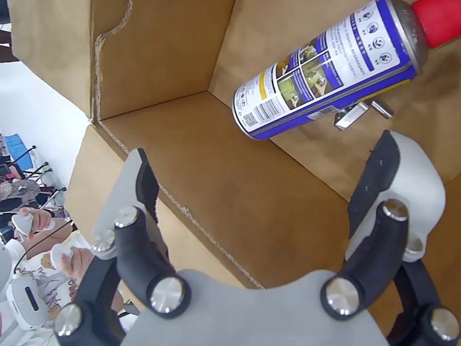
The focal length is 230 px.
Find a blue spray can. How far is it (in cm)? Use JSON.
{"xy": [330, 62], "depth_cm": 16.7}
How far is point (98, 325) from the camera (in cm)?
6.1
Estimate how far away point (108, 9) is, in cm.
16.4
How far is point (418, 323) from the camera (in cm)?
6.2
